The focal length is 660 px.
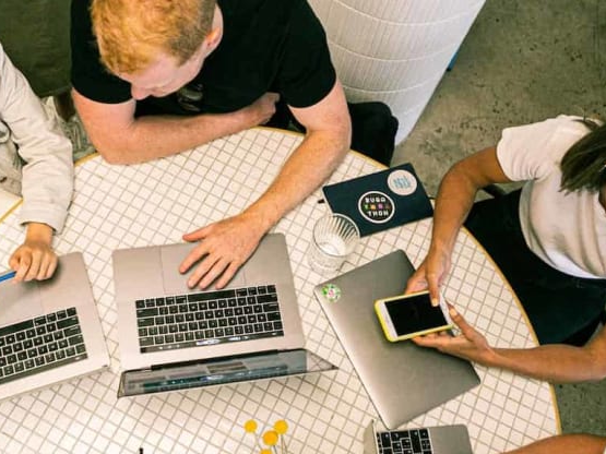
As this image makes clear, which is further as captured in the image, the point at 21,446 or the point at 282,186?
the point at 282,186

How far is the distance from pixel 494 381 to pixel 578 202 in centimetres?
44

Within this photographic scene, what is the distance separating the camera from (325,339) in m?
1.37

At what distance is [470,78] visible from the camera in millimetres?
2737

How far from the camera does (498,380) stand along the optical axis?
1394 millimetres

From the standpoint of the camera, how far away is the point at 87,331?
1280 mm

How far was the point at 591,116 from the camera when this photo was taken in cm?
272

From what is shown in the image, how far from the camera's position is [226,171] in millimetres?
1520

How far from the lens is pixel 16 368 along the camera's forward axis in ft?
4.01

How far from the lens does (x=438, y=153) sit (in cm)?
258

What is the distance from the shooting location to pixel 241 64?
4.71ft

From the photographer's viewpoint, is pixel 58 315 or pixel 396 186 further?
pixel 396 186

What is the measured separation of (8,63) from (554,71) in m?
2.20

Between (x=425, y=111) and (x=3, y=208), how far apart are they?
168 centimetres

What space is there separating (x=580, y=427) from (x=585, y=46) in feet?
5.10

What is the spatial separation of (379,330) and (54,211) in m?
0.74

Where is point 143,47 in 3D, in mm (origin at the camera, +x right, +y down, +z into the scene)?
(-285, -322, 1149)

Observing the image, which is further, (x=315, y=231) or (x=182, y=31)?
(x=315, y=231)

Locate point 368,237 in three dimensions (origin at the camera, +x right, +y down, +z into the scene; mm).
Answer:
(144, 23, 1488)

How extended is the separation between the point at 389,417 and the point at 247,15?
0.87m

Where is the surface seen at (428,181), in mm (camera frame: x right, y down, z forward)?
(466, -170, 2524)
